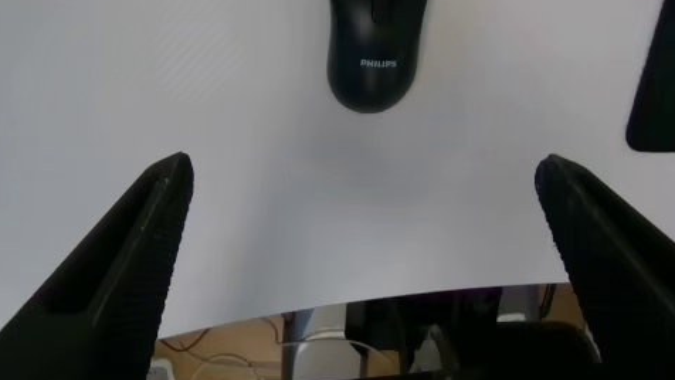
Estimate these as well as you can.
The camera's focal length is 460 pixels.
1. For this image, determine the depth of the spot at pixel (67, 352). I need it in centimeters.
~6.7 centimetres.
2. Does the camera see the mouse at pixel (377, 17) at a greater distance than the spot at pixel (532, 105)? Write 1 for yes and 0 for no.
0
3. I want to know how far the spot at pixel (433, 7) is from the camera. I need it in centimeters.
~28.0 centimetres.
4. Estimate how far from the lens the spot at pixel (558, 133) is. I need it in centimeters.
~32.0 centimetres.
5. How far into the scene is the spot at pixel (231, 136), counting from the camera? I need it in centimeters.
~30.5 centimetres.
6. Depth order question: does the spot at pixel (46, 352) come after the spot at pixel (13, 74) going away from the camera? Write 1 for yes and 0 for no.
0
